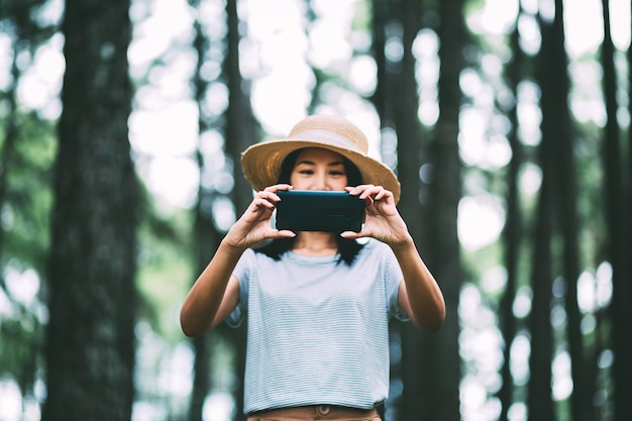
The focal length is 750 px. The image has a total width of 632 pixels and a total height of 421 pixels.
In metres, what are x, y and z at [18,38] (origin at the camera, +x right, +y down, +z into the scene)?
(-4.54, -2.62, 11.52)

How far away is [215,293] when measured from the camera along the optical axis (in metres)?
2.92

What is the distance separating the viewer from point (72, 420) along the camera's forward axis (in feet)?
15.8

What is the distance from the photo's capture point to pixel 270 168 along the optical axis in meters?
3.59

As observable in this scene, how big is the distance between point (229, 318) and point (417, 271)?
0.87 meters

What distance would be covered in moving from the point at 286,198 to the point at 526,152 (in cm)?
1203

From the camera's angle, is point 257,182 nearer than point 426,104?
Yes

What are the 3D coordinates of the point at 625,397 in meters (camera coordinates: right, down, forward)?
(2.59, 1.56, 6.30)

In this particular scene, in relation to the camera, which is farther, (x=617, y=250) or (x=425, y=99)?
(x=425, y=99)

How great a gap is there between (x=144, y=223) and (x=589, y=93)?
29.6 ft

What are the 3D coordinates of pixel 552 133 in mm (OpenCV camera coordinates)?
(2967, -962, 9445)

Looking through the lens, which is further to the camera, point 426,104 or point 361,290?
point 426,104

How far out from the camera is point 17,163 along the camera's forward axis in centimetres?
1249

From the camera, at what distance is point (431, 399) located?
8.70 metres

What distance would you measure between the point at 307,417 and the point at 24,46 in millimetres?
10829

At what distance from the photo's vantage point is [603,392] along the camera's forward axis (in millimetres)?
15297

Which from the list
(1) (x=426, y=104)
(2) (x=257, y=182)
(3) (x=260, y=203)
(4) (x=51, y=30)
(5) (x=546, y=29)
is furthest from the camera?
(1) (x=426, y=104)

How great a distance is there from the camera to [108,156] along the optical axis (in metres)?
5.23

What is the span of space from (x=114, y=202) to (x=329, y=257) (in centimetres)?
252

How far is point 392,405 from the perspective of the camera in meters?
13.5

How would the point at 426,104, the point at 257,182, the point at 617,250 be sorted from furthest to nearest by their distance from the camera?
the point at 426,104, the point at 617,250, the point at 257,182

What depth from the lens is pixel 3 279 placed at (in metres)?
12.4

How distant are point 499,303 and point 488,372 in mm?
3329
